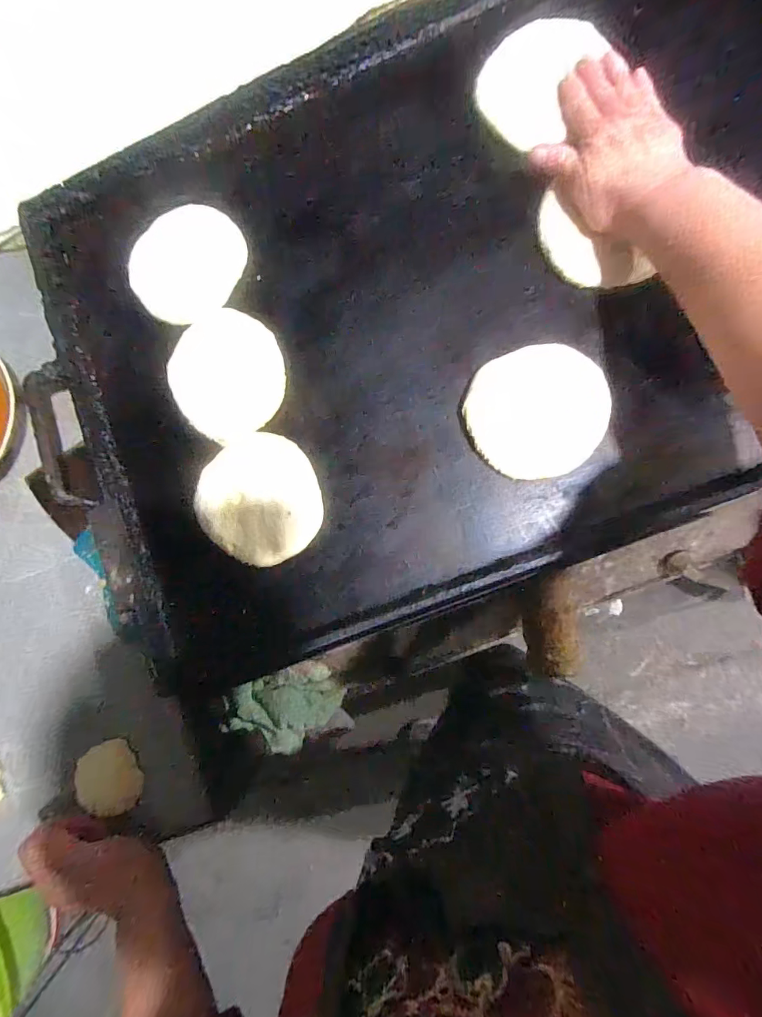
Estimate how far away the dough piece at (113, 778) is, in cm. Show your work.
Edge pixels: (110, 739), (110, 817)
Actual size ≈ 7.1 cm
Size in the image = 817 − 739 = 78 px
Focal length ≈ 460 px
Distance from the camera = focal length × actual size / size in the image = 460 × 7.1 / 78 = 41.9 cm
